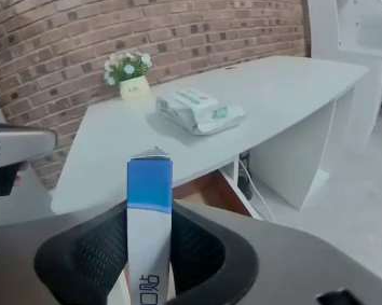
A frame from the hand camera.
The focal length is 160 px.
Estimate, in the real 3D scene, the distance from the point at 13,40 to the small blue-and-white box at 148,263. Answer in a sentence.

Going straight from the point at 13,40 to the small blue-and-white box at 148,263 covers 870 millimetres.

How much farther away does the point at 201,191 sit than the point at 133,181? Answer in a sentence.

Relative to the camera, the point at 201,191 is deeper than the point at 133,181 by 379 millimetres.

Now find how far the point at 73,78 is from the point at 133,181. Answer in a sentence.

The point at 73,78 lies at a distance from the point at 133,181 of about 714 millimetres.

